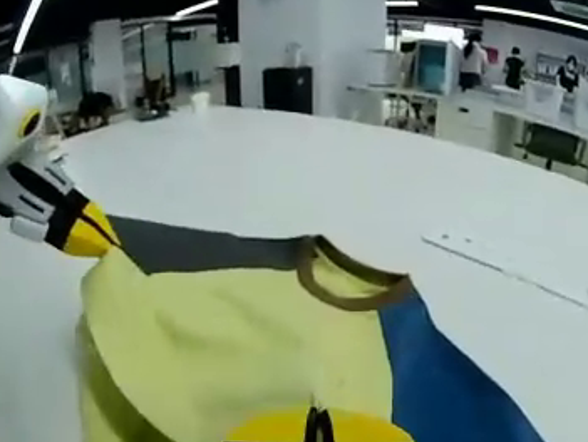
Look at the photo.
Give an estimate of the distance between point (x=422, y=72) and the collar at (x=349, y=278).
2.32 m
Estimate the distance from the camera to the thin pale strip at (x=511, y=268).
0.40 m
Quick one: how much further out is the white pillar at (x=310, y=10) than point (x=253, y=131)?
1.47 m
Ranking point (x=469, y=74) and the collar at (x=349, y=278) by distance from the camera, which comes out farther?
point (x=469, y=74)
